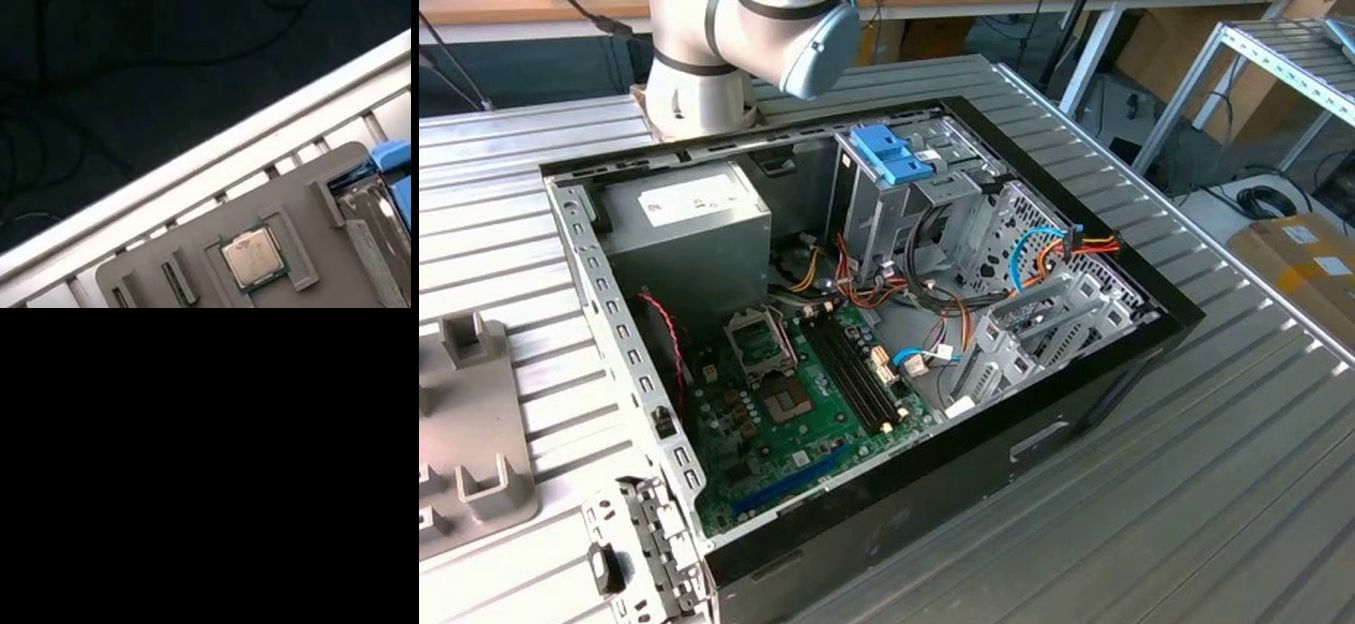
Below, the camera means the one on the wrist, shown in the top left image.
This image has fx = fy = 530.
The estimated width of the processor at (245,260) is 3.3 cm.
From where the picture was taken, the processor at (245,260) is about 35.2 cm away.
